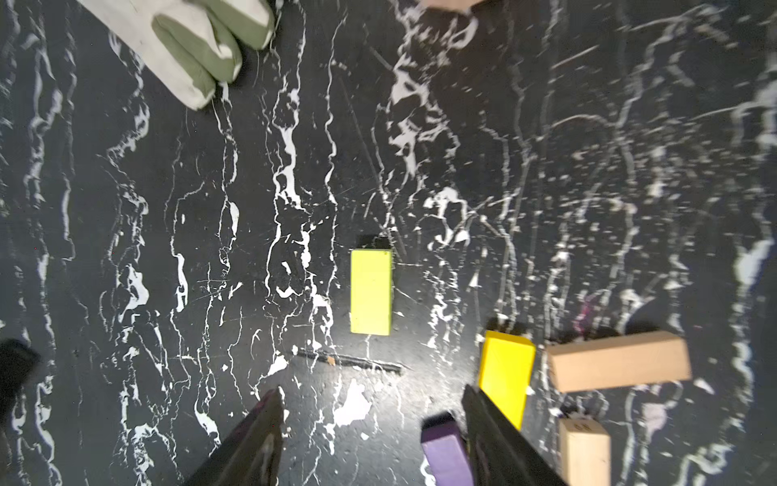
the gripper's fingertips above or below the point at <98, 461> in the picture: above
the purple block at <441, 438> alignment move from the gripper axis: right 4.7 cm, then down 12.3 cm
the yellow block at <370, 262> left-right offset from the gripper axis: left 0.6 cm
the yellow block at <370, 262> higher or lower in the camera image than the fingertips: higher
